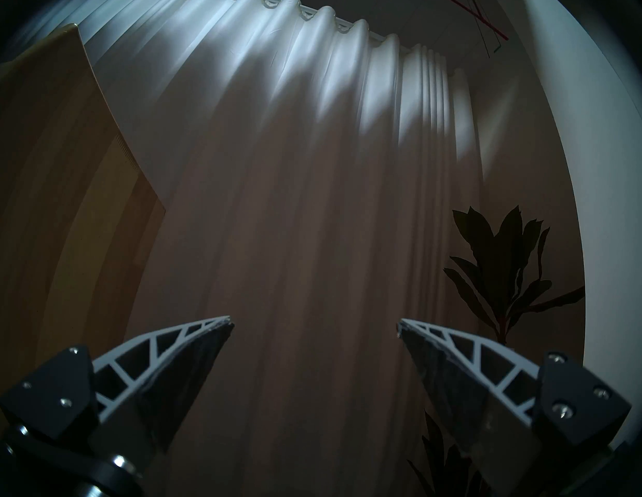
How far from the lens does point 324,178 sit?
1.017 m

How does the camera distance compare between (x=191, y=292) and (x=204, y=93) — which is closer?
(x=191, y=292)

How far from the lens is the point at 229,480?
0.681 m

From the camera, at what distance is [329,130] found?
1096mm

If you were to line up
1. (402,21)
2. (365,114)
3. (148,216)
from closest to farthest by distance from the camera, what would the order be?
(148,216)
(365,114)
(402,21)

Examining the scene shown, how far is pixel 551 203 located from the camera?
989 millimetres

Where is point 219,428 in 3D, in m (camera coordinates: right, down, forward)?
(-0.322, 0.572, 0.720)

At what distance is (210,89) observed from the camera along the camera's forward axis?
1.032 metres

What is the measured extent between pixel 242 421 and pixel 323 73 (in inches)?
61.13

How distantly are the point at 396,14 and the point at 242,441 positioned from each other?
8.452 feet

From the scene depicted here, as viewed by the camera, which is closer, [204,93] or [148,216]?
[148,216]

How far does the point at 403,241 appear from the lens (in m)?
1.057

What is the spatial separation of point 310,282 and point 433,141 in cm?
99.7

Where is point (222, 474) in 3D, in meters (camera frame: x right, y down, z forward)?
(-0.314, 0.733, 0.681)

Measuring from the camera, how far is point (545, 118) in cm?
108.5

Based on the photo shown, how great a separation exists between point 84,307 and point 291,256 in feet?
2.448

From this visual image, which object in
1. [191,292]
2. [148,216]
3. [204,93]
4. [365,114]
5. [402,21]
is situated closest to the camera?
[148,216]

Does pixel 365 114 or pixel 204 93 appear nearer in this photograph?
pixel 204 93

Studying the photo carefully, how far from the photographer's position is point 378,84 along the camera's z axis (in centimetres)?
129.4

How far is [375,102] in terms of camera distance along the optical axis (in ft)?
4.090

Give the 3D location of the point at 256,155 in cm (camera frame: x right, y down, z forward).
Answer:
(-26.1, -37.9, 100.4)

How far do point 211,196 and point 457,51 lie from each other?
2.097 meters

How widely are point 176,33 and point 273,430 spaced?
1798mm
